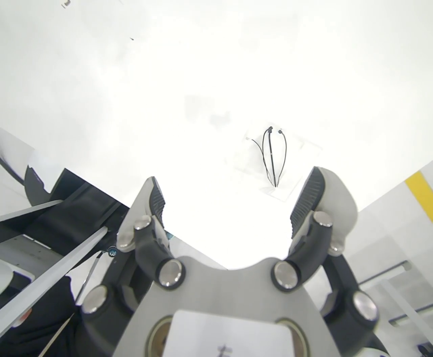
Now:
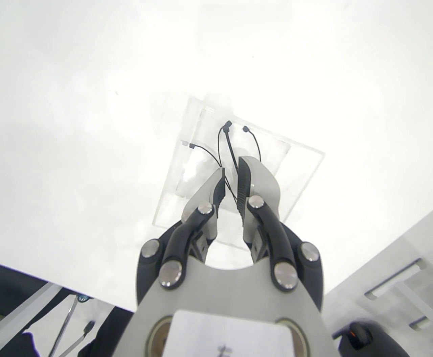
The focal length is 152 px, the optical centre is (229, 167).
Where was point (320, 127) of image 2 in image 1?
[323, 135]
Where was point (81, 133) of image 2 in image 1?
[186, 125]
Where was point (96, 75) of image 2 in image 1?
[202, 95]
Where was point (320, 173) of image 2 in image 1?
[320, 163]
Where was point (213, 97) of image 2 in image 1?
[264, 112]
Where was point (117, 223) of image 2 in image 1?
[191, 181]
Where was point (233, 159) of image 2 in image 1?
[269, 149]
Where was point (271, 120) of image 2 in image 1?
[295, 128]
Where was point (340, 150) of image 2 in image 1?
[334, 150]
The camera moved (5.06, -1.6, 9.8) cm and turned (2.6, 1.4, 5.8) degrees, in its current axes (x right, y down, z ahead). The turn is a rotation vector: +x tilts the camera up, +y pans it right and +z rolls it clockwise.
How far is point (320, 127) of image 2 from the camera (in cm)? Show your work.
Same point in image 1: (323, 135)
Lens distortion: small
Corrected for the turn = (323, 135) rotated by (-2.6, -1.4, -5.8) degrees = (314, 134)
Disparity in y = 134 - 127 = 7 px, too small to triangulate
Estimated depth: about 13.7 cm
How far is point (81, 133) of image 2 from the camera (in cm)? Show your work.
Same point in image 1: (186, 125)
Lens distortion: small
Corrected for the turn = (186, 125) rotated by (-2.6, -1.4, -5.8) degrees = (179, 137)
Disparity in x = 179 - 81 = 98 px
Pixels from centre = 179 - 229 = -50 px
Depth = (focal length * move right - pixels from centre * move ahead) / disparity = (152 * 5.06 - (-50) * 9.8) / 98 = (769.12 - (-490)) / 98 = 1259.12 / 98 = 12.8 cm
